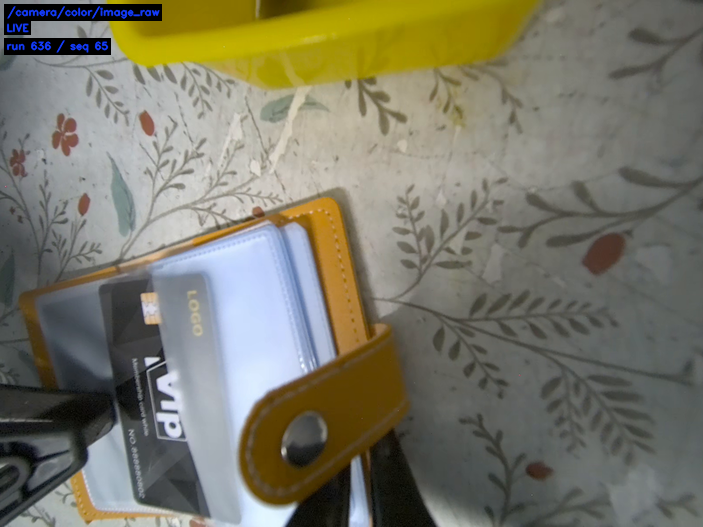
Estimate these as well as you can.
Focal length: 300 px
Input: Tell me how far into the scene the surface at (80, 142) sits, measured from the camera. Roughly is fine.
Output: ~5 inches
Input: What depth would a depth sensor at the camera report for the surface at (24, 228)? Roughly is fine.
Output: ~6 inches
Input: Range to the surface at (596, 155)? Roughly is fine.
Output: ~3 inches
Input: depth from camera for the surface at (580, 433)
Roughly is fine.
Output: ~3 inches
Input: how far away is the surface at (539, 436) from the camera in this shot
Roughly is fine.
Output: ~3 inches
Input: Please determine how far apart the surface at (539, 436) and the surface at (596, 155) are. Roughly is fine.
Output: ~3 inches
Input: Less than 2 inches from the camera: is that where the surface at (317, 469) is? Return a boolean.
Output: False
